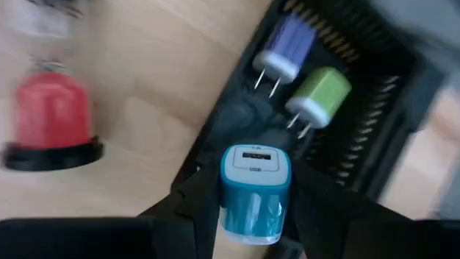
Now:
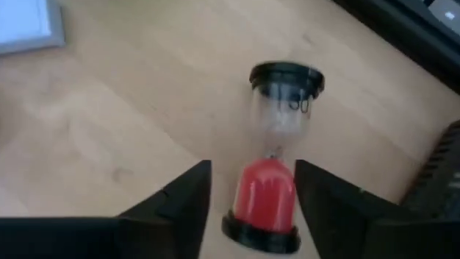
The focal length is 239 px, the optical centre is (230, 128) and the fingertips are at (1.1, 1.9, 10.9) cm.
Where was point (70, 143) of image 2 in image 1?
out of view
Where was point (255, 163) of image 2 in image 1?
[29, 79]
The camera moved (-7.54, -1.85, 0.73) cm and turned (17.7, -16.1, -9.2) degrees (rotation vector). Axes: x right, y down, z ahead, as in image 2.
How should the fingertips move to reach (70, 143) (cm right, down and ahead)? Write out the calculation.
In image 1: out of view, so can't triangulate
Depth ≈ 16.6 cm
Right of the camera ≈ -11.3 cm
Down from the camera ≈ 1.0 cm
Offset = (right, down, depth) − fingertips = (-11.3, 1.0, 16.6) − (1.1, 1.9, 10.9) = (-12.4, -0.9, 5.7) cm
Is that point where the fingertips would close? no
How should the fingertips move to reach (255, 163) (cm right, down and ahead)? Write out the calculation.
In image 1: (29, 79)
Lens distortion: small
Corrected for the turn = (29, 79) rotated by (-17.7, 16.1, 9.2) degrees = (130, 135)
Disparity in x = 130 − 255 = -125 px
Pixels from centre = 130 − 230 = -100 px
Depth = (focal length × move right − pixels from centre × move ahead) ÷ disparity = (239 × (-7.54) − (-100) × 0.73) ÷ (-125) = (-1802.06 − (-73)) ÷ (-125) = -1729.06 ÷ (-125) = 13.8 cm
Right of the camera = (x − centre x) × depth ÷ focal length = (255 − 230) × 13.8 ÷ 239 = 1.4 cm
Down from the camera = (y − centre y) × depth ÷ focal length = (163 − 128) × 13.8 ÷ 239 = 2.0 cm
Offset = (right, down, depth) − fingertips = (1.4, 2.0, 13.8) − (1.1, 1.9, 10.9) = (0.3, 0.1, 2.9) cm
Is that point where the fingertips would close? no
